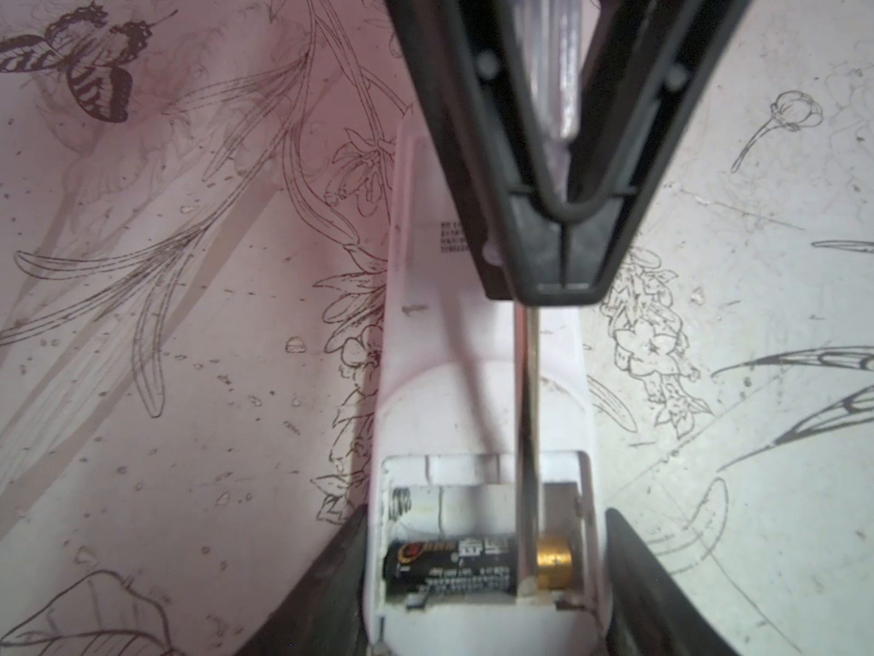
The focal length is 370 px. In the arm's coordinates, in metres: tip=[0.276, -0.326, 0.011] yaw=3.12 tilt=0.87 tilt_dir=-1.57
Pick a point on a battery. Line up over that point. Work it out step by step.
Battery: at (453, 563)
Spot straight below the gripper: (483, 533)
Gap right in the picture ≈ -0.006 m
Gap up in the picture ≈ -0.004 m
Picture right, in the arm's axes = (cos(yaw), sin(yaw)) = (cos(3.12), sin(3.12)) = (-1.000, 0.022)
Picture up, in the arm's axes = (-sin(yaw), cos(yaw)) = (-0.022, -1.000)
Move = gap right × picture right + gap up × picture up = -0.006 × (-1.000, 0.022) + (-0.004) × (-0.022, -1.000) = (0.006, 0.004) m
Goal = tip + move = (0.276, -0.326) + (0.006, 0.004) = (0.282, -0.322) m
Distance to move = √(0.006² + 0.004²) = 0.007 m
Lined up before the move (within 0.02 m)? 0.007 < 0.02, so yes
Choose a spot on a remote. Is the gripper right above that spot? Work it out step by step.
Remote: at (471, 397)
Spot straight below the gripper: (483, 533)
Gap right in the picture ≈ -0.003 m
Gap up in the picture ≈ 0.030 m
Picture right, in the arm's axes = (cos(yaw), sin(yaw)) = (cos(3.12), sin(3.12)) = (-1.000, 0.022)
Picture up, in the arm's axes = (-sin(yaw), cos(yaw)) = (-0.022, -1.000)
Move = gap right × picture right + gap up × picture up = -0.003 × (-1.000, 0.022) + 0.030 × (-0.022, -1.000) = (0.002, -0.030) m
Goal = tip + move = (0.276, -0.326) + (0.002, -0.030) = (0.278, -0.356) m
Distance to move = √(0.002² + (-0.030)²) = 0.030 m
Lined up (within 0.02 m)? 0.030 ≥ 0.02, so no
